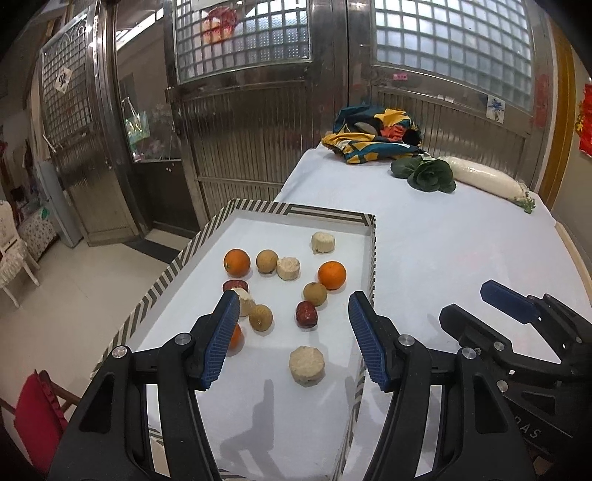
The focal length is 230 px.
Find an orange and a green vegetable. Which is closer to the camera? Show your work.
Orange: at (332, 273), depth ≈ 24.2 cm
Green vegetable: at (428, 176), depth ≈ 45.9 cm
Compare the depths: 24.2 < 45.9
Closer to the camera: orange
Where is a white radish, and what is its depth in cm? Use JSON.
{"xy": [480, 176], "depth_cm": 44.0}
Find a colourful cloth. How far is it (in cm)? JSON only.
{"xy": [377, 124], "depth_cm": 59.3}
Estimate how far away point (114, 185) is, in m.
1.33
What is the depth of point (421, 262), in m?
0.28
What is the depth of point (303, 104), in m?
0.71
